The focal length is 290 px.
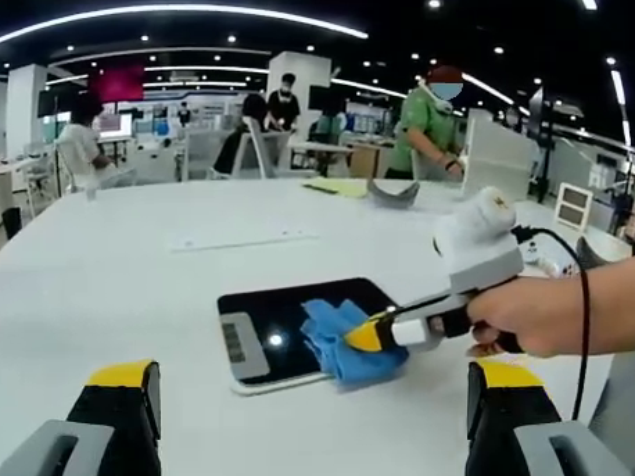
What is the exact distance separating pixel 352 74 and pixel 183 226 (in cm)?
634.7

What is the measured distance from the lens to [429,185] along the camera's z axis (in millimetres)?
1460

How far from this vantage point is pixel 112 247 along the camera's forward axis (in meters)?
0.470

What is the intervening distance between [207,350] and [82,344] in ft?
0.513

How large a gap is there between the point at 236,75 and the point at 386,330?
22.675ft

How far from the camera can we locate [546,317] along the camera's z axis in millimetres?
163

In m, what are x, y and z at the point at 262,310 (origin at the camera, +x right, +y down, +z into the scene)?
(-0.068, 0.090, 0.356)

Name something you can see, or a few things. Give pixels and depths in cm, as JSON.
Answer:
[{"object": "wide white desk", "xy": [96, 300], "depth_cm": 31.9}]

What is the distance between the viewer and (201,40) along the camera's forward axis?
4.540 meters

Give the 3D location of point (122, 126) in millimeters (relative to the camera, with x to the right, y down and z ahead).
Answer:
(-1911, -1097, 2286)

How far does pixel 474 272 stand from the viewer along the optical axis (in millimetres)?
205

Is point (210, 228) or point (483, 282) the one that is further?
point (210, 228)

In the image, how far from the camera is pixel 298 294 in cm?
39.9

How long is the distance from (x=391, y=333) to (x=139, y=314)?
0.986ft

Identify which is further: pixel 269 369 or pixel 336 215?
pixel 336 215

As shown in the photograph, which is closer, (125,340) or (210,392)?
(210,392)

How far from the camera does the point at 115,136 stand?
7.396 ft

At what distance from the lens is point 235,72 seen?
18.711 feet
